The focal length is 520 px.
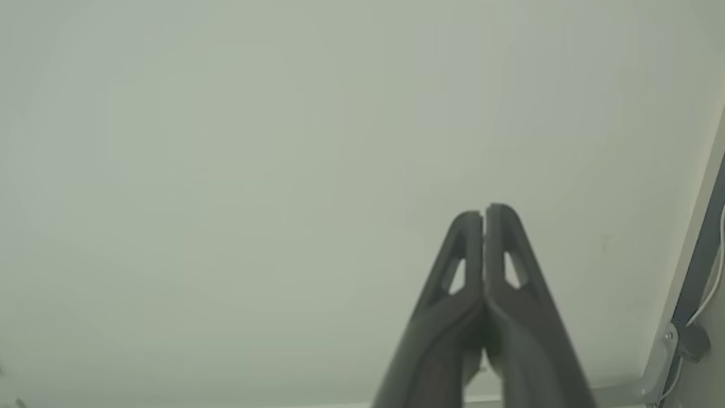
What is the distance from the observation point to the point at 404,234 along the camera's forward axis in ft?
2.812

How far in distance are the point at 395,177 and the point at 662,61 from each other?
436 mm

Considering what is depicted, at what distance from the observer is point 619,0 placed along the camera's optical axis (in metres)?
0.646

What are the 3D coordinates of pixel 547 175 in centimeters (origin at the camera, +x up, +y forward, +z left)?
(4.5, 78.7, -28.6)

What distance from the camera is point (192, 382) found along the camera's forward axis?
104.4 cm

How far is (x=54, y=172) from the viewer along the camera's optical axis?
2.730 ft

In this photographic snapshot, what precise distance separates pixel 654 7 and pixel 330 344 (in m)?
0.773

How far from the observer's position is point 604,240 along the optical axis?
842 mm

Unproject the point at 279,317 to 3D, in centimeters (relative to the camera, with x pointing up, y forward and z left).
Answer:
(-19.3, 95.5, 14.0)

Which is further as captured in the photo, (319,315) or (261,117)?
(319,315)

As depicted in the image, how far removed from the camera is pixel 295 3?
2.243 feet

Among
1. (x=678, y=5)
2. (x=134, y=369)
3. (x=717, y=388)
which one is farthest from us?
(x=134, y=369)

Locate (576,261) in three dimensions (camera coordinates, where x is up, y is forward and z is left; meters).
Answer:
(-0.102, 0.868, -0.367)

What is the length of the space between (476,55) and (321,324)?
53.8 centimetres

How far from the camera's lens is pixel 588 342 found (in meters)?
0.958

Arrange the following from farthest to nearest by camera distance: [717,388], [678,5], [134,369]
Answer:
1. [134,369]
2. [717,388]
3. [678,5]

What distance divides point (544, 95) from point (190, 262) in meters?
0.610

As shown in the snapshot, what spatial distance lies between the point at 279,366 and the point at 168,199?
0.369 meters

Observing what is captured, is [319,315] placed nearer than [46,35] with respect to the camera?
No

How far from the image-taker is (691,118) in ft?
2.365

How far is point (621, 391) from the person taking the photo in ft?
3.370

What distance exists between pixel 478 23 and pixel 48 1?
0.529 m
